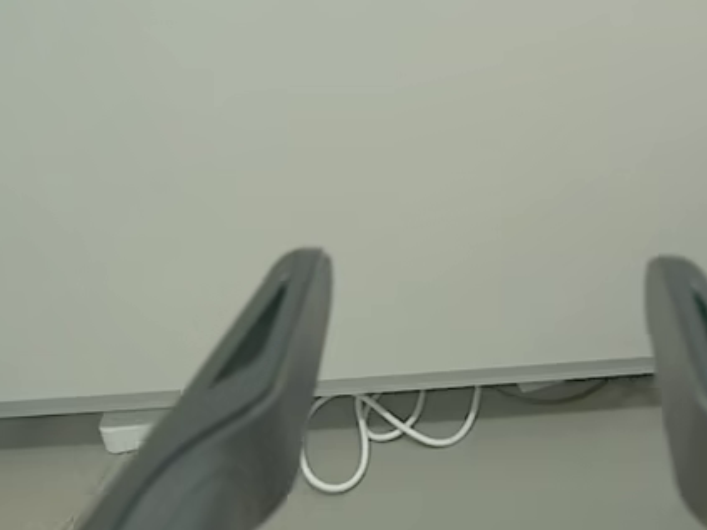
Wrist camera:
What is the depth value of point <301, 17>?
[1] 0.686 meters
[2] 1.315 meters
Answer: 1
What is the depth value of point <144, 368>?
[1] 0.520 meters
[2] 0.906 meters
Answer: 2
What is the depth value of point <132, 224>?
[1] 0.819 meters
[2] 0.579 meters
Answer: 1
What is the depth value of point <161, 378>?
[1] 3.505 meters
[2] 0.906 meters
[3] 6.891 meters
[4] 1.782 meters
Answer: 2
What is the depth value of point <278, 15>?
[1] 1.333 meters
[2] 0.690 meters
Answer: 2
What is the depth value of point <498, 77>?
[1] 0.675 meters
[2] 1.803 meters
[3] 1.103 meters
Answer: 1
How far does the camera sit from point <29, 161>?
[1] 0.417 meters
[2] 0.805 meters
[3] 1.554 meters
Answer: 2
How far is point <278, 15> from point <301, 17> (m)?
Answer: 0.020 meters
